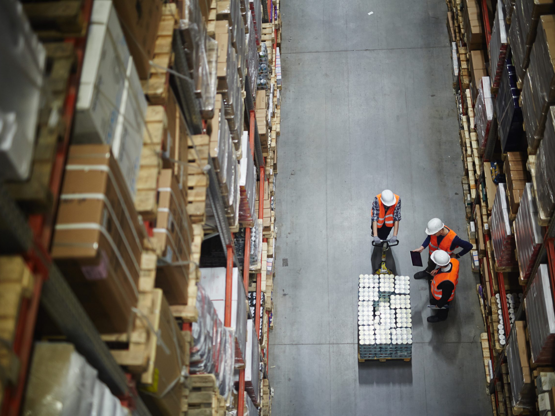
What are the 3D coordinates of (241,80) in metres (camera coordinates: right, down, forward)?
(-0.48, -1.70, 7.49)

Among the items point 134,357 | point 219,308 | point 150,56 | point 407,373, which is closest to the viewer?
point 134,357

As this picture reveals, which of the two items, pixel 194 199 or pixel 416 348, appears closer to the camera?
pixel 194 199

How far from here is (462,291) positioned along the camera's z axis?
32.0ft

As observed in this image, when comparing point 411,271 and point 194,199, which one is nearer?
point 194,199

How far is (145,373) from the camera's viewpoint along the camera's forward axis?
3.31m

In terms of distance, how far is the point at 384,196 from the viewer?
9.21m

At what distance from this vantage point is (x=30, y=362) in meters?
2.51

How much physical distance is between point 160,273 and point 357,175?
7558 millimetres

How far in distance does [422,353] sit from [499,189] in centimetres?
298

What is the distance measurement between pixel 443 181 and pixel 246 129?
13.4 ft

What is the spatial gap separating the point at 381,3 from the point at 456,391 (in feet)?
30.1

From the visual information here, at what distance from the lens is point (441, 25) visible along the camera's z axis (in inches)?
520

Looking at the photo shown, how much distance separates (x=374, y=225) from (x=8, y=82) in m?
7.91

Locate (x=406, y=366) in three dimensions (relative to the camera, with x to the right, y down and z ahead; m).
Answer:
(2.10, 2.58, 9.14)

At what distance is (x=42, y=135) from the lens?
2433 millimetres

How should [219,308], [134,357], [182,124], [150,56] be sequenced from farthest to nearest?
1. [219,308]
2. [182,124]
3. [150,56]
4. [134,357]

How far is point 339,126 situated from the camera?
11818mm

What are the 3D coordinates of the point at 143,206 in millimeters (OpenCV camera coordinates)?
(-830, -12, 3490)

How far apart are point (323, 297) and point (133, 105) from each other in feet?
23.1

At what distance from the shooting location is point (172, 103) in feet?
14.4

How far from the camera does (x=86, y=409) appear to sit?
2558 mm

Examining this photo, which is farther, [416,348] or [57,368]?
[416,348]
